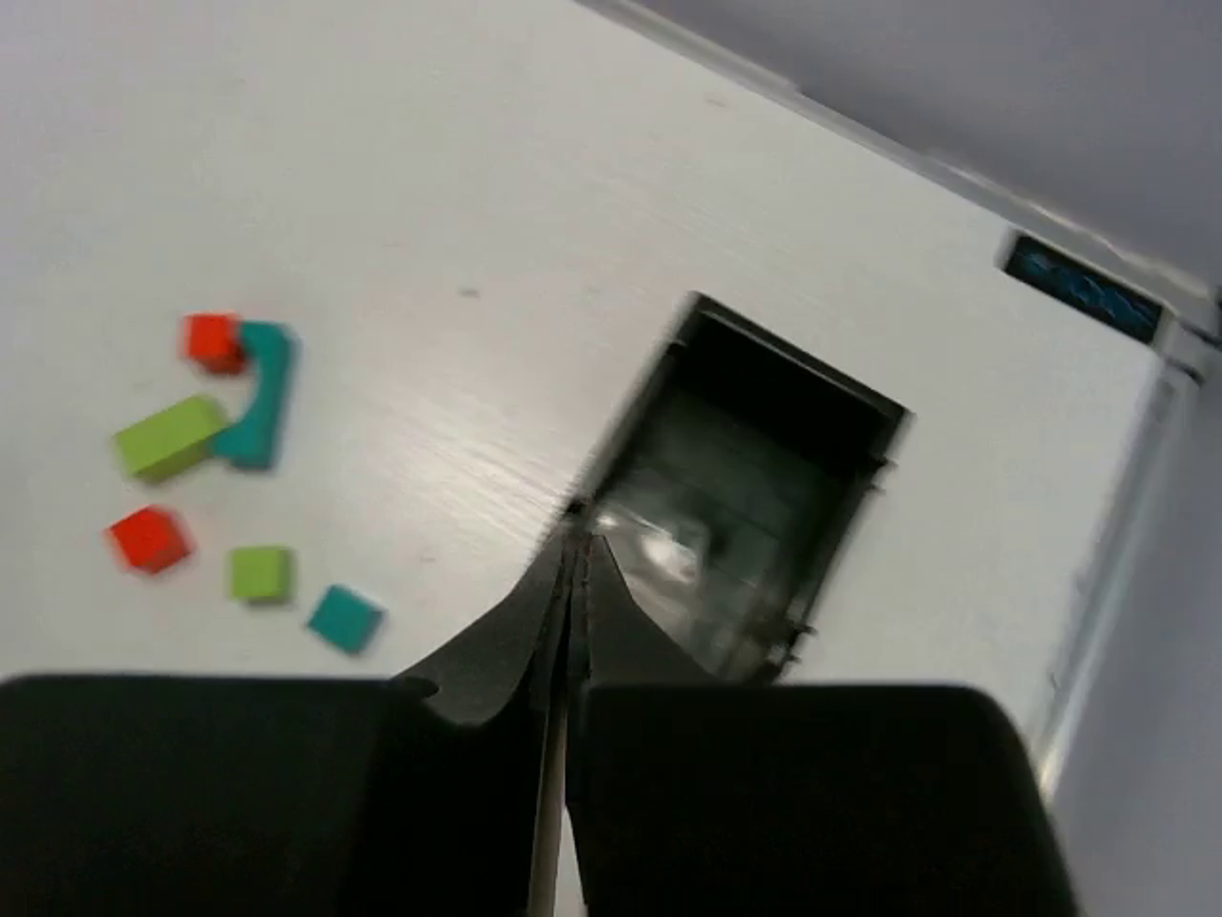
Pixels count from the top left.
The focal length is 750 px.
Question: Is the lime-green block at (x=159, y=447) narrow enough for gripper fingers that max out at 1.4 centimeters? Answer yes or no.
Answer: No.

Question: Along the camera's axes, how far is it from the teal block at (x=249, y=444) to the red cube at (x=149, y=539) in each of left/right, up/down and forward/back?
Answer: Left: 4.2 centimeters / down: 4.8 centimeters / back: 1.7 centimeters.

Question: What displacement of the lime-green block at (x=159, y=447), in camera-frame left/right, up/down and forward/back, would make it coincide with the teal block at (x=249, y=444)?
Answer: Right: 4.5 centimeters / up: 0.2 centimeters / forward: 0.5 centimeters.

